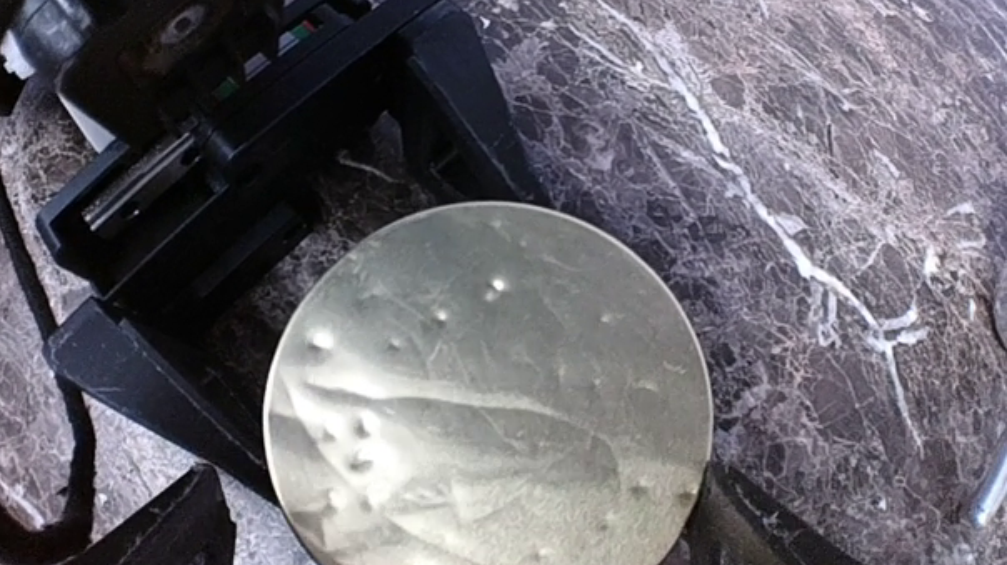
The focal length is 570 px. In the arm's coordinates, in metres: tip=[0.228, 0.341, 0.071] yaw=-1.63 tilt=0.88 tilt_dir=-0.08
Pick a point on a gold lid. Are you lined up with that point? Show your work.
Gold lid: at (490, 389)
Going straight down, the gripper lands at: (459, 504)
Offset right in the image ≈ 0.005 m
Offset up in the image ≈ 0.020 m
Image right, in the arm's axes = (cos(yaw), sin(yaw)) = (cos(-1.63), sin(-1.63)) = (-0.059, -0.998)
Image up, in the arm's axes = (-sin(yaw), cos(yaw)) = (0.998, -0.059)
Move = offset right × image right + offset up × image up = 0.005 × (-0.059, -0.998) + 0.020 × (0.998, -0.059) = (0.020, -0.006) m
New position = tip + move = (0.228, 0.341) + (0.020, -0.006) = (0.248, 0.335) m
Distance to move = √(0.020² + (-0.006)²) = 0.021 m
Lined up (within 0.02 m)? 0.021 ≥ 0.02, so no
